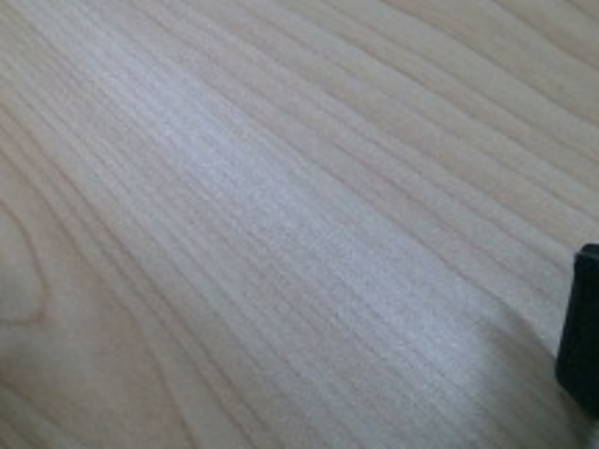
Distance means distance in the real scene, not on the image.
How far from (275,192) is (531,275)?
46 mm

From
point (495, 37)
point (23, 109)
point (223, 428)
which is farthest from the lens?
point (495, 37)

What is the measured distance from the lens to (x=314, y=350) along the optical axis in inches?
3.88

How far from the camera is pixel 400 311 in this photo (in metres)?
0.104

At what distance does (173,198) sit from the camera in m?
0.108

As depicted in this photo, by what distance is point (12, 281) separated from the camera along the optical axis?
0.316ft

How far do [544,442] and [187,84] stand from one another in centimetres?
8.8

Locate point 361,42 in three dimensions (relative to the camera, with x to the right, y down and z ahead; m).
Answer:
(0.013, -0.038, 0.130)

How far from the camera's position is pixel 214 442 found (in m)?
0.090

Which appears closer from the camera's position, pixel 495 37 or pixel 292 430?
pixel 292 430

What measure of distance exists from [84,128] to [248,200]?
0.035 metres

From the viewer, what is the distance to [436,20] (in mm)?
136

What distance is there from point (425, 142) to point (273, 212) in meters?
0.034

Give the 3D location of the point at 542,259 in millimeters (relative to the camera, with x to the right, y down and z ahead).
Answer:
(41, 6, 112)

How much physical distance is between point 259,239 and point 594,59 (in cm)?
8.3

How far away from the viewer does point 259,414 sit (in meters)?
0.093

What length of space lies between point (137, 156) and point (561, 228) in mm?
78

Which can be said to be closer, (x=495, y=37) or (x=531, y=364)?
(x=531, y=364)

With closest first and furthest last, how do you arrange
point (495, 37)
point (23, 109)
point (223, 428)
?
point (223, 428)
point (23, 109)
point (495, 37)

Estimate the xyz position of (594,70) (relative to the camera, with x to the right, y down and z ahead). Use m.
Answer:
(0.060, -0.032, 0.135)

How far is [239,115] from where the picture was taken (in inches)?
4.64

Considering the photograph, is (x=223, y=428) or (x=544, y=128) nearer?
(x=223, y=428)

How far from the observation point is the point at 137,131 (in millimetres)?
113
